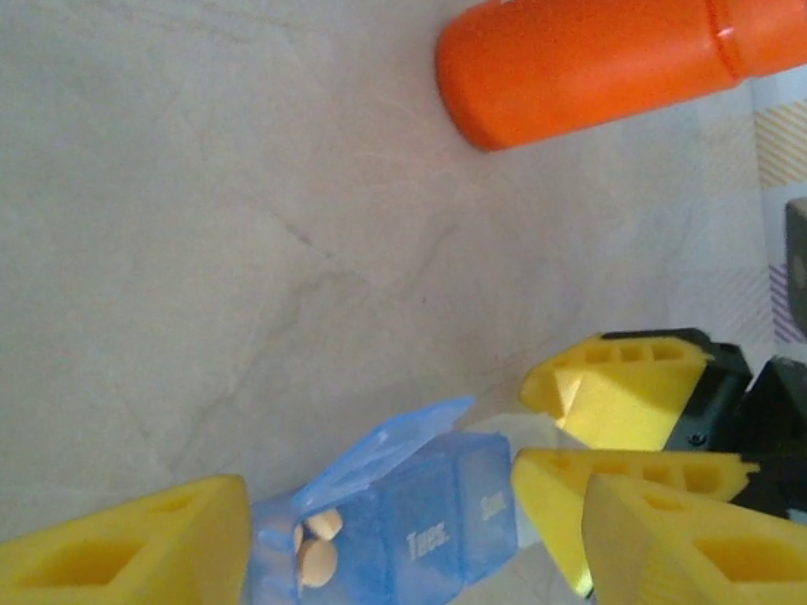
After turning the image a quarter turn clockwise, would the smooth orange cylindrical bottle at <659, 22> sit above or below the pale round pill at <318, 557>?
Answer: below
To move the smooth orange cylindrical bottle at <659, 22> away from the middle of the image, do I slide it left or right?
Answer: right
